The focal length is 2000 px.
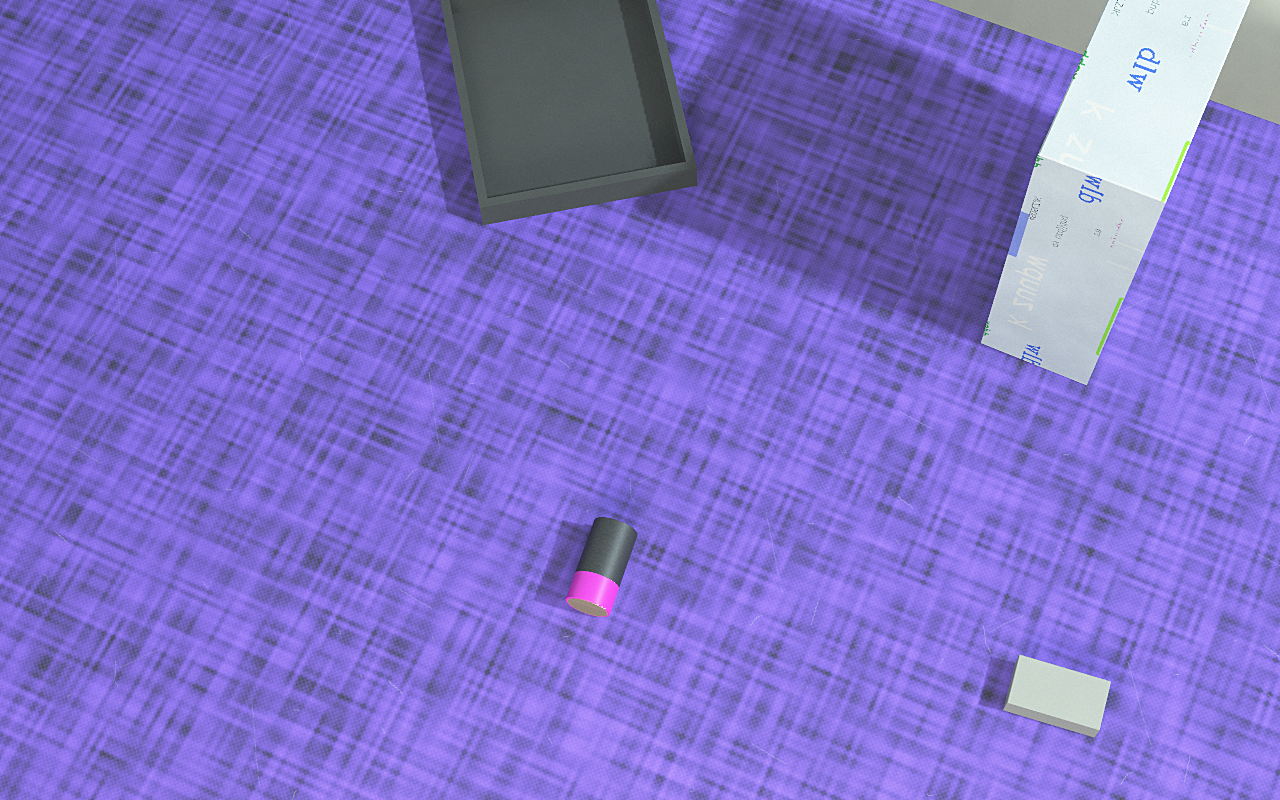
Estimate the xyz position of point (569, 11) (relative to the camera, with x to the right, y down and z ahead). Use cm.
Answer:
(-4.5, -24.9, 128.0)

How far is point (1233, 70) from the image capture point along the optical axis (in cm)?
139.6

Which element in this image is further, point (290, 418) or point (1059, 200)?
point (290, 418)

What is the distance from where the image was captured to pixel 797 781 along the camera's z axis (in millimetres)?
1077

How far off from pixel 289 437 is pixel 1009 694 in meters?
0.436

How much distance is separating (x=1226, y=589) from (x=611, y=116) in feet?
1.529

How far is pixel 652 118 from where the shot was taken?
4.088 feet

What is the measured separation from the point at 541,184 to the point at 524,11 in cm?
12.9

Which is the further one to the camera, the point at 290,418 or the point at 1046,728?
the point at 290,418

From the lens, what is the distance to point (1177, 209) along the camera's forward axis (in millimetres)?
1214

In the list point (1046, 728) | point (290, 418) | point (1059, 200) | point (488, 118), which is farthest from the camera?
point (488, 118)

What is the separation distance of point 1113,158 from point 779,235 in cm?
27.6

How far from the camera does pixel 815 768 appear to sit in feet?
3.541

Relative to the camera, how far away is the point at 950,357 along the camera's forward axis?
3.862ft

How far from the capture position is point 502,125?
124.7 cm

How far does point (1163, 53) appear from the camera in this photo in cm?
100.5

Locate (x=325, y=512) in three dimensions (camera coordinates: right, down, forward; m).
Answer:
(-0.181, 0.065, 1.147)
